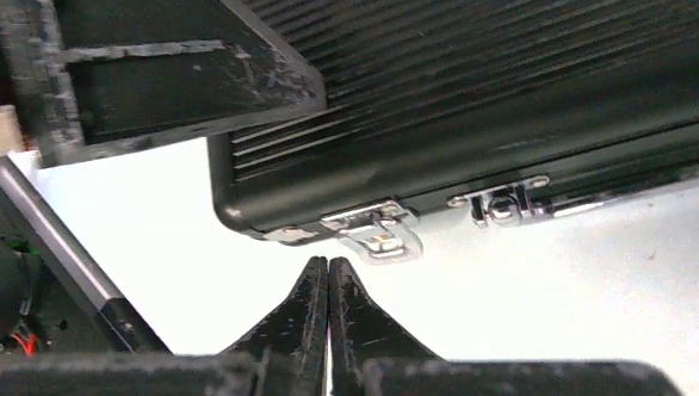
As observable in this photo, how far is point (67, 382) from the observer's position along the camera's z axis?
1.30 inches

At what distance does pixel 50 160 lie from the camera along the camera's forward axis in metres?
0.12

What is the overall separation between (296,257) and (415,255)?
58 mm

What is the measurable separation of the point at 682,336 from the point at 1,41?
0.23 m

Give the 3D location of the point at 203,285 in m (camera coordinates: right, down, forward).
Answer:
(-0.075, 0.045, 0.259)

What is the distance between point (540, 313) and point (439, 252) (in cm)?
4.7

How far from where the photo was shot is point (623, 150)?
0.16 meters

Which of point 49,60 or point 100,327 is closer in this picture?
point 49,60

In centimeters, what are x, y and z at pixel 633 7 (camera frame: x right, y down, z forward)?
(8.2, -5.5, 15.1)

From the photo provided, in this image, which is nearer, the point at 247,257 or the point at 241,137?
the point at 241,137

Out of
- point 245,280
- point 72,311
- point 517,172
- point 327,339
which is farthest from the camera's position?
point 72,311

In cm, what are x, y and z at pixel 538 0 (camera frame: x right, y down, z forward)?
(5.8, -6.1, 16.1)

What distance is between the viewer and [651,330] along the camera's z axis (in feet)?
0.63

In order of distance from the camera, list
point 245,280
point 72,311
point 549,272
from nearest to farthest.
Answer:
point 549,272, point 245,280, point 72,311

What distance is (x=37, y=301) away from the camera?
280 millimetres

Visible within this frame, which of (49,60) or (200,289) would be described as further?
(200,289)

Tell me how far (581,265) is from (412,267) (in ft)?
0.22

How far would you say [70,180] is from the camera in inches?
12.05

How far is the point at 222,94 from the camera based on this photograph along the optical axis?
14.8 centimetres

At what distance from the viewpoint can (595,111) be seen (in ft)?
0.49

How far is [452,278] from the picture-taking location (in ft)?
0.72

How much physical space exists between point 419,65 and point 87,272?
22.4cm

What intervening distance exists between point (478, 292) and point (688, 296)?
7.4 centimetres
